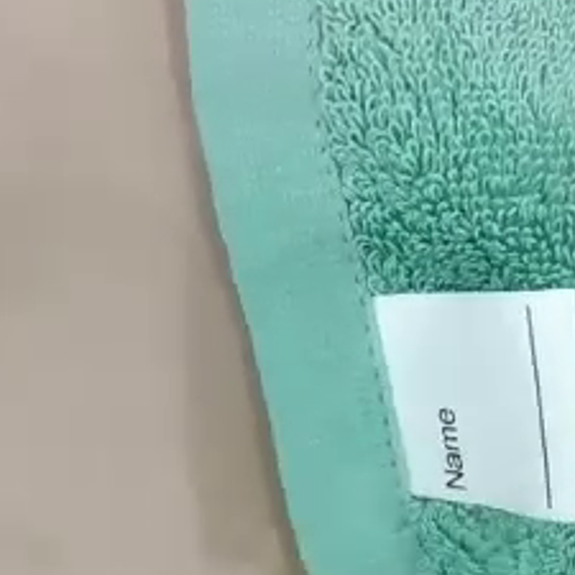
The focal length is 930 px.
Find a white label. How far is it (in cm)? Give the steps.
Location: (484, 366)
Edge pixels: (475, 295), (493, 507)
Apparent span = sqrt((493 - 475)^2 + (507 - 295)^2) = 213 px
Actual span: about 3.2 cm
Depth = focal length * actual span / apparent span = 930 * 3.2 / 213 = 14.0 cm
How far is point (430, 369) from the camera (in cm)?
13.0
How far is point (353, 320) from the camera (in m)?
0.129
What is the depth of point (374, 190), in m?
0.122
